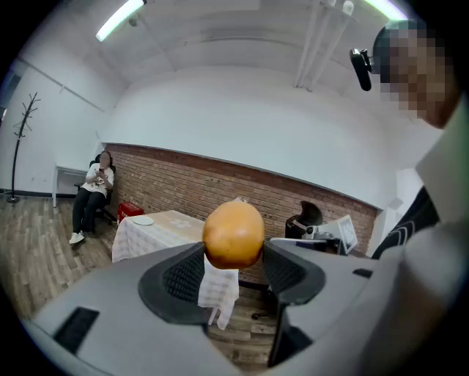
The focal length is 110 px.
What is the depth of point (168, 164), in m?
1.370
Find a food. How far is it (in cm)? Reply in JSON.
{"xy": [233, 230], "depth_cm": 10.7}
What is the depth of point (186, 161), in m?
1.343
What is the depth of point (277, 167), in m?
1.100
